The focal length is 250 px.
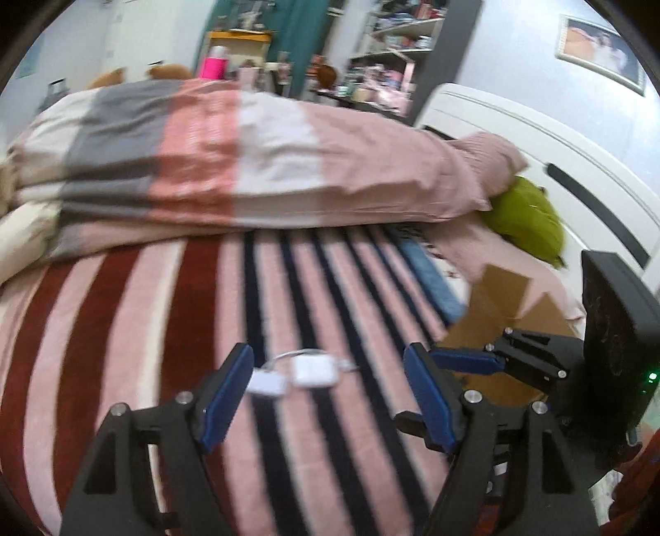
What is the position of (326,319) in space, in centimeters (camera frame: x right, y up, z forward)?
(-0.5, -6.0, 36.7)

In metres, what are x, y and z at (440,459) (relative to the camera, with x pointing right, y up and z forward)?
(0.141, -0.228, 0.237)

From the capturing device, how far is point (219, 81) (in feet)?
1.365

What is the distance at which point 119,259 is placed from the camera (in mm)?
312

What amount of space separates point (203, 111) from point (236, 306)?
1.355 ft

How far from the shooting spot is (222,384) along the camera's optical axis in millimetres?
82

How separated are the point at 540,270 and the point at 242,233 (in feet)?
2.493

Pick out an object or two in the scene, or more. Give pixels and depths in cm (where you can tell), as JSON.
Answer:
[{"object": "thin white cable", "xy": [288, 355]}, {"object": "cardboard box", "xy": [495, 313]}, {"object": "small white adapter", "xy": [267, 383], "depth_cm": 25.9}, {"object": "white charger brick", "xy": [313, 370], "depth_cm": 28.4}, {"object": "striped blanket", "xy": [164, 330], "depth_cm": 26.8}]

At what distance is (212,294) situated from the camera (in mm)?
338

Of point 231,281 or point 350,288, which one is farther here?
point 350,288

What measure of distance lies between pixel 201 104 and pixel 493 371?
63.4cm

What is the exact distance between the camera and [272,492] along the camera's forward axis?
0.175 meters

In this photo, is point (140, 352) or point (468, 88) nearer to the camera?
point (140, 352)

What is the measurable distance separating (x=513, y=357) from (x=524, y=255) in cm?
65.7

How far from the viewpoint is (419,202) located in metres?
0.550

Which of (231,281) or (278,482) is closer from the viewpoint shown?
(278,482)

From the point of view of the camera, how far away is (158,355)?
241 mm

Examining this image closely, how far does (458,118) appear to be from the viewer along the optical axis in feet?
3.243
